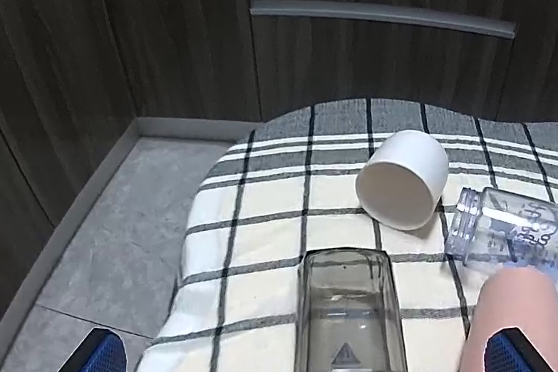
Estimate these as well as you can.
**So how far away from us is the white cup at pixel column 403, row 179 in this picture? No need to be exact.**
34 cm

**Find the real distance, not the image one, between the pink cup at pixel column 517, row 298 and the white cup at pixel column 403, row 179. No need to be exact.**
13 cm

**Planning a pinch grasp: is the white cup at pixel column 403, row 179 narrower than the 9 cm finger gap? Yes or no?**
Yes

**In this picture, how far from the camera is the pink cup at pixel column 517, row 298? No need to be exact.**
25 cm

